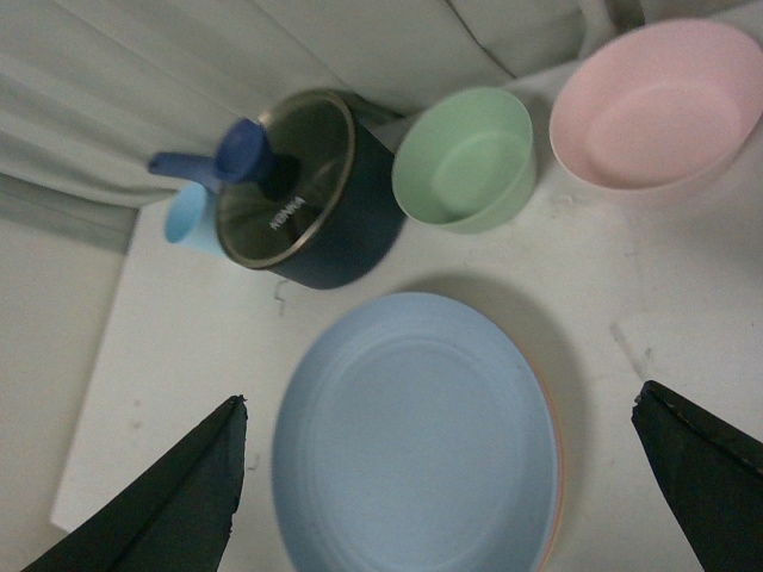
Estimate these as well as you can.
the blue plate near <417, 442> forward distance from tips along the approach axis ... 169 mm
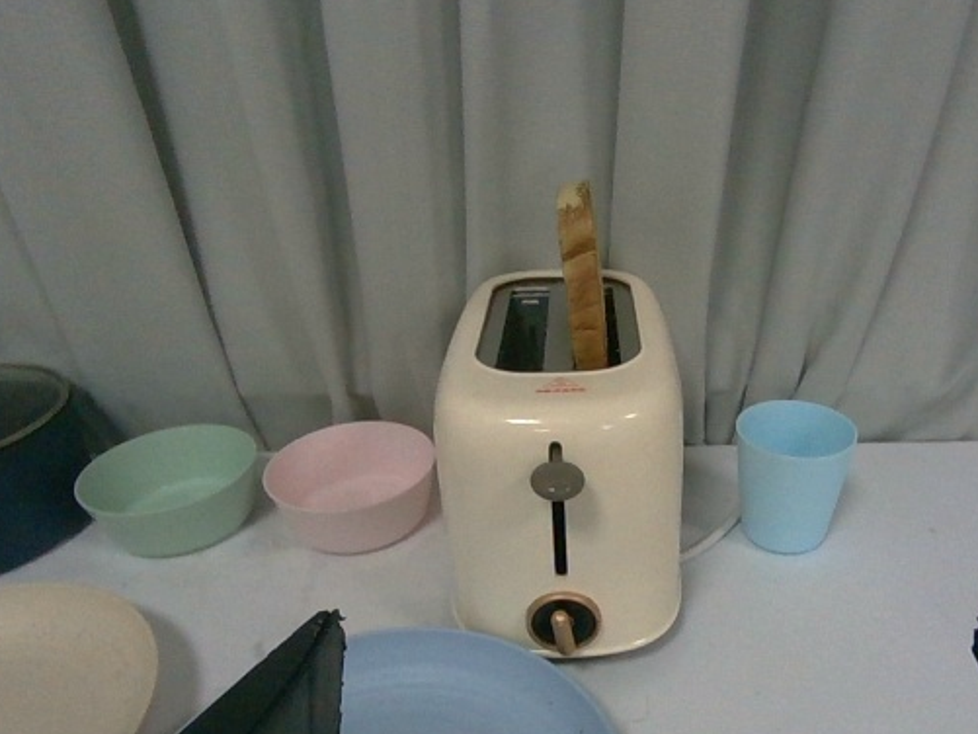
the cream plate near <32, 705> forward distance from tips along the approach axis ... 210 mm
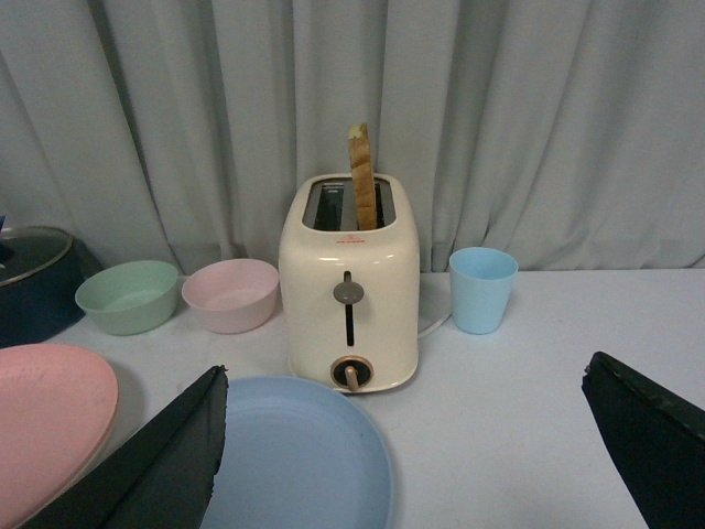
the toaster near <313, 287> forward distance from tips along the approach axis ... 239 mm
